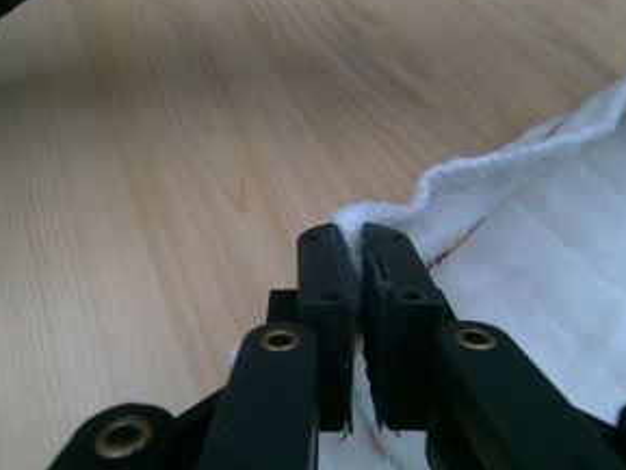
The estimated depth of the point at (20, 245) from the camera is 187 millimetres.
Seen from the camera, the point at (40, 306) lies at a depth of 175 millimetres.
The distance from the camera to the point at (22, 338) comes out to 168 millimetres.
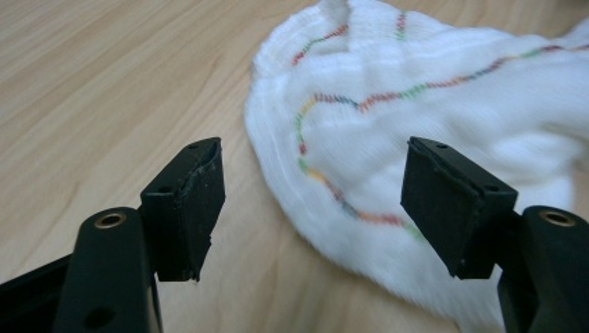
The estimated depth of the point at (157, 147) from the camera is 167 millimetres.
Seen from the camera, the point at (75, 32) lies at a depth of 214 millimetres.
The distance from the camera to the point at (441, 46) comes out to 178 millimetres.
